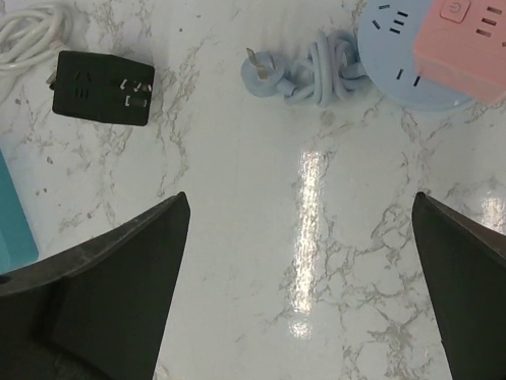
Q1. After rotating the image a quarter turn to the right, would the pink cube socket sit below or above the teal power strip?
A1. Below

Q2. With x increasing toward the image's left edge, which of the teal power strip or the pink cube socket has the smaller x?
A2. The pink cube socket

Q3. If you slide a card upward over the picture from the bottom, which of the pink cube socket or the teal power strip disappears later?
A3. The pink cube socket

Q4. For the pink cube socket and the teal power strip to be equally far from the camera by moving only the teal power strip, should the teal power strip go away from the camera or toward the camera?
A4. Toward the camera

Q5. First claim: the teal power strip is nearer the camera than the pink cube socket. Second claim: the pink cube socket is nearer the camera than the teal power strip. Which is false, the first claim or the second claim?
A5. The first claim

